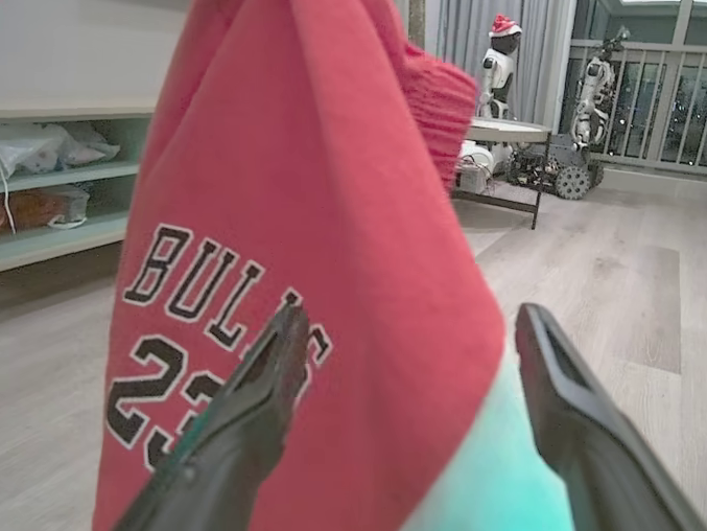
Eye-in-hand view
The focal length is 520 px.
Depth of the surface at (122,32) from the viewer in metres? No need to be exact.
1.8 m
For this image, determine the depth of the surface at (705,151). I need it in metres. No need to be exact.
3.3 m
Is the surface at (689,243) or is the surface at (687,379) the farther one from the camera?
The surface at (689,243)
